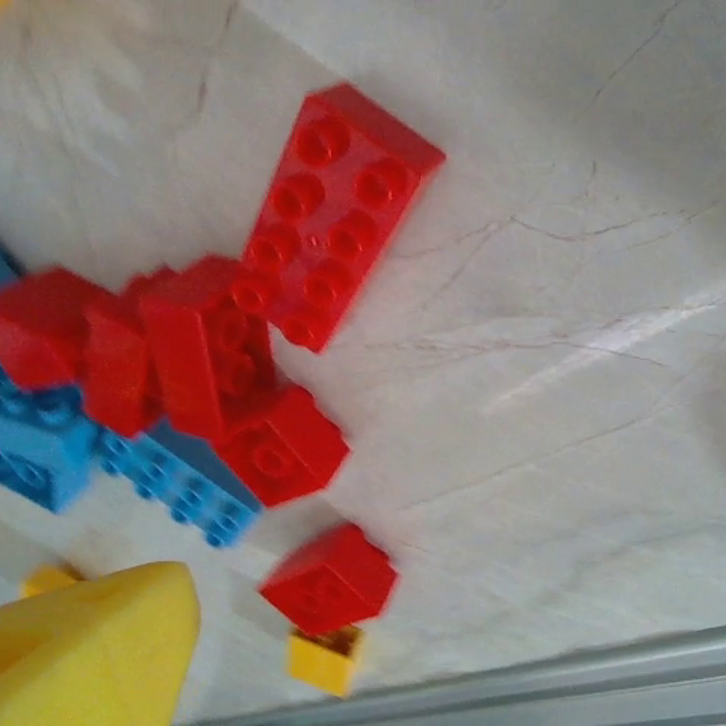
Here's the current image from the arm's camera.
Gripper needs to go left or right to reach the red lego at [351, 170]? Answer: left
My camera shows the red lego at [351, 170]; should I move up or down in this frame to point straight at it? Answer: up
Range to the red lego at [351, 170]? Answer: roughly 13.6 cm
